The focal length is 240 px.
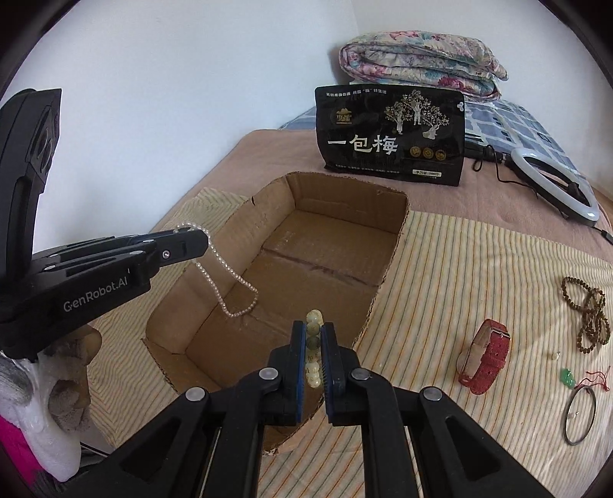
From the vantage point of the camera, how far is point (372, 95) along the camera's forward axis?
27.5 cm

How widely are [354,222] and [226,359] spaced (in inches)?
8.47

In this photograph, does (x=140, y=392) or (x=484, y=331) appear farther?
(x=140, y=392)

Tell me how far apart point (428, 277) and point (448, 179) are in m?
0.191

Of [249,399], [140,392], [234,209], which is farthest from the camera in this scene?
[234,209]

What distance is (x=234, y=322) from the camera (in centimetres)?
23.5

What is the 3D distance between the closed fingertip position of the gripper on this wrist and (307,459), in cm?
12.4

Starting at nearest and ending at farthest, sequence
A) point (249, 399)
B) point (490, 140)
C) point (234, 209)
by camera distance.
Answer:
point (249, 399), point (234, 209), point (490, 140)

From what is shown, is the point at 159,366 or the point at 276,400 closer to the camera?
the point at 276,400

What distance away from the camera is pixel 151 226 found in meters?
0.421

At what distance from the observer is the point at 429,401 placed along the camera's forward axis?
60mm

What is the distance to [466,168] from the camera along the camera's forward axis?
33.1 cm

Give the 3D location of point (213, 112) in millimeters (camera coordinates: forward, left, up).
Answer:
(451, 230, 374)

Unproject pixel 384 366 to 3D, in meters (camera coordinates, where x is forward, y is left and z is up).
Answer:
(0.182, -0.065, -0.086)

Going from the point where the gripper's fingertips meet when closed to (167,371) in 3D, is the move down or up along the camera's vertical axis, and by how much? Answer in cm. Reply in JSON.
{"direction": "down", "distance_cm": 4.9}

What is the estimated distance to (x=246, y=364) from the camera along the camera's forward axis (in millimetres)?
205

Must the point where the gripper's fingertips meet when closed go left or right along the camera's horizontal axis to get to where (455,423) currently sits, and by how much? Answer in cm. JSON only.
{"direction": "right", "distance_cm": 4.4}

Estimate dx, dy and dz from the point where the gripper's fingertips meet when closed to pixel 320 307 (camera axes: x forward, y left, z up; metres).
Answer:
(0.098, -0.012, -0.003)

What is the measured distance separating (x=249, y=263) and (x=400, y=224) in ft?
0.600

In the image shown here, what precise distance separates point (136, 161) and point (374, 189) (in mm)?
442

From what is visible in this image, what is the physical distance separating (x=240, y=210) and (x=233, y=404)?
0.233 meters

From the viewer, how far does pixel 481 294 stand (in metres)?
0.195

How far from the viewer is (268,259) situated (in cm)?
27.9

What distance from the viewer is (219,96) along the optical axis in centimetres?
44.4

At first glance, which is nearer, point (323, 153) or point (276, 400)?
point (276, 400)

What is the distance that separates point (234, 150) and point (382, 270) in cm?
49.7

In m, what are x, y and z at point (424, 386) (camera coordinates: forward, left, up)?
(0.162, -0.098, -0.101)
